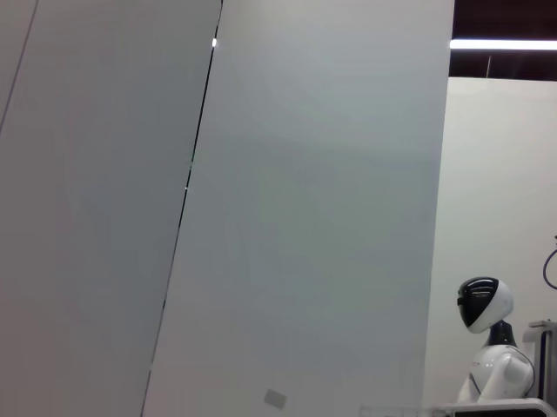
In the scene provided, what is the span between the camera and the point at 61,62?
1.840 ft

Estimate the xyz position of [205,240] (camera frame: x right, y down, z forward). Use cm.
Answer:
(-10.8, 4.7, 85.3)

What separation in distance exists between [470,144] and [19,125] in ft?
9.341

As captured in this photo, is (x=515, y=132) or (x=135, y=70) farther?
(x=515, y=132)

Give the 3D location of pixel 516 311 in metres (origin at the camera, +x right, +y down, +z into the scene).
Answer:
(1.237, 0.512, 2.719)

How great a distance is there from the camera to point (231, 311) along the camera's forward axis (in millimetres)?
817

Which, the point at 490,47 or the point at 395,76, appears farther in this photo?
the point at 490,47

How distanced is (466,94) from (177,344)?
2.755 m

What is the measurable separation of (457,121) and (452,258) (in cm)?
80.5

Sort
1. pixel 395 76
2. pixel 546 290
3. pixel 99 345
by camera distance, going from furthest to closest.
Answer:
1. pixel 546 290
2. pixel 395 76
3. pixel 99 345

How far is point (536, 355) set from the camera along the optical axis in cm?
188.1

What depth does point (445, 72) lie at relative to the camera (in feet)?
2.789

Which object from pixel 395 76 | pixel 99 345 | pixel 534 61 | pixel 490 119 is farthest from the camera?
pixel 534 61

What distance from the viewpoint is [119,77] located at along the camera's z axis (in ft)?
2.186

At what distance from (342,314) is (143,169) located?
35.7 centimetres

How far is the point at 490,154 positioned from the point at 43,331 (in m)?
2.839

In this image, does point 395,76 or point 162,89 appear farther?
point 395,76

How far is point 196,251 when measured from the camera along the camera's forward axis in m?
0.851

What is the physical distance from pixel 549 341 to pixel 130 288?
1636mm

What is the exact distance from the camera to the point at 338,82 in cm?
88.0

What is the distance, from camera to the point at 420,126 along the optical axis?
0.836 meters

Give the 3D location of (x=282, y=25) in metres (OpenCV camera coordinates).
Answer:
(0.017, -0.323, 0.926)

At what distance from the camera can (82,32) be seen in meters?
0.591
